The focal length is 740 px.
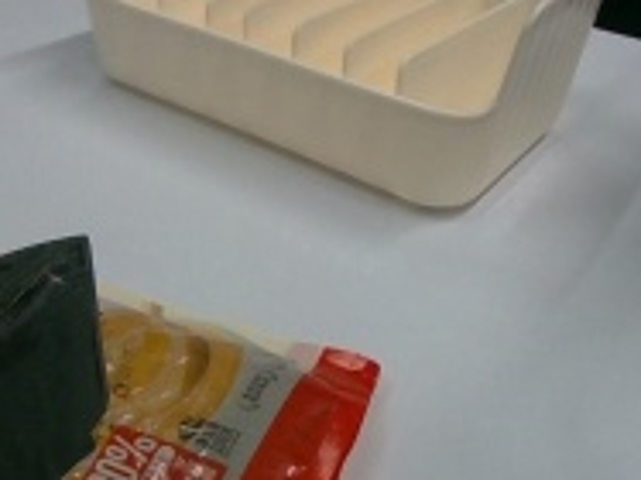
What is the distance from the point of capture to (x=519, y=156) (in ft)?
1.151

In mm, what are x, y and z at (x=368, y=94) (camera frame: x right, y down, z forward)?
(19, -55, 282)

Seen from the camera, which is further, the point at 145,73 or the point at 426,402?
the point at 145,73

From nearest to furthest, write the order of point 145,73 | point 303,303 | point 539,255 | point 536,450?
point 536,450 → point 303,303 → point 539,255 → point 145,73

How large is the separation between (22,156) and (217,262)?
112mm

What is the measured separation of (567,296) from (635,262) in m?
0.042

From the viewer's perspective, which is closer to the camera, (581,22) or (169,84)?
(581,22)

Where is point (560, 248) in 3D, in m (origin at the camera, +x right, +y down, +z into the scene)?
(0.097, 0.003, 0.292)

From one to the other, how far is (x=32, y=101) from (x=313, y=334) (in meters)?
0.208

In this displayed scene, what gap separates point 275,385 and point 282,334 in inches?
1.67

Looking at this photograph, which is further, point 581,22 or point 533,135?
point 533,135

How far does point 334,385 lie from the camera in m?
0.213

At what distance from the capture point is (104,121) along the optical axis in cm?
35.6

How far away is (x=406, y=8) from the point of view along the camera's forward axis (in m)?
0.351

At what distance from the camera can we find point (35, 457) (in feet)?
0.253

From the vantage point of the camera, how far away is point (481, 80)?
329 mm

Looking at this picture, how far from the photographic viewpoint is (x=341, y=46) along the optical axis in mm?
316

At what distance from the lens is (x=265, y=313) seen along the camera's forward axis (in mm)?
252

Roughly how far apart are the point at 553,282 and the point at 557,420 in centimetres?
6.9

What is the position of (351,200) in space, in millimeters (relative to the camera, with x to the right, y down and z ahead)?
(14, -16, 311)

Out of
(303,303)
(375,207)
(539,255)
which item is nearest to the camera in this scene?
(303,303)

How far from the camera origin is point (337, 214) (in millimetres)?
303

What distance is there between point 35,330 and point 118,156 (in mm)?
266
